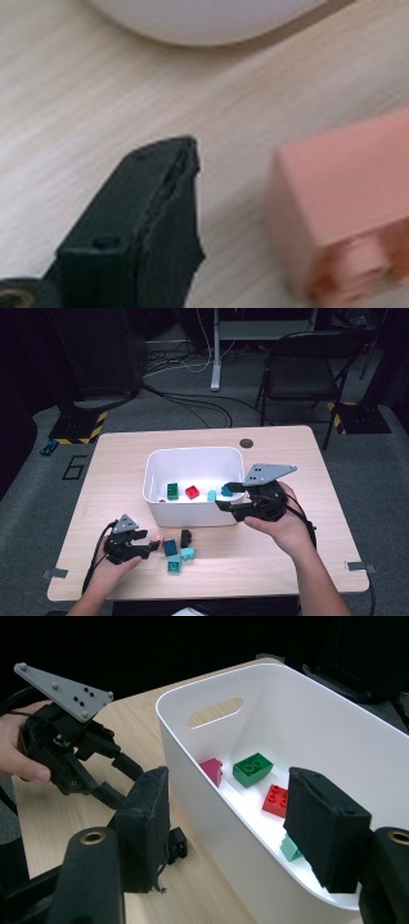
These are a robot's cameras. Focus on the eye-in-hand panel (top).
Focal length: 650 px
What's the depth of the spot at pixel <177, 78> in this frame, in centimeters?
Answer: 15.3 centimeters
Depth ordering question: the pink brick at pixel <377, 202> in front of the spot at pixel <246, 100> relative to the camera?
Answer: yes
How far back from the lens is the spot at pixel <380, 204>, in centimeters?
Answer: 8.8 centimeters
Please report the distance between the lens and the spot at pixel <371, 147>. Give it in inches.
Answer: 3.6 inches
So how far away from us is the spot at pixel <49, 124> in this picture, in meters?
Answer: 0.148 meters
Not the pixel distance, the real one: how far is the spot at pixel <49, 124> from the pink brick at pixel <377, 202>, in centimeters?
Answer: 8.4 centimeters
